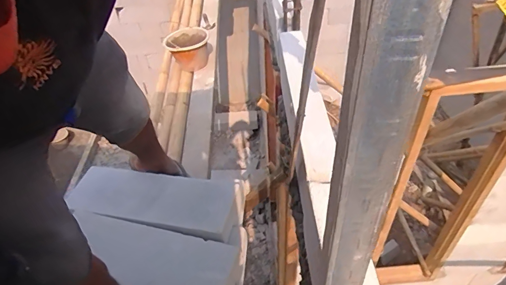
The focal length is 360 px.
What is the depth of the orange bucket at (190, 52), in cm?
188.2
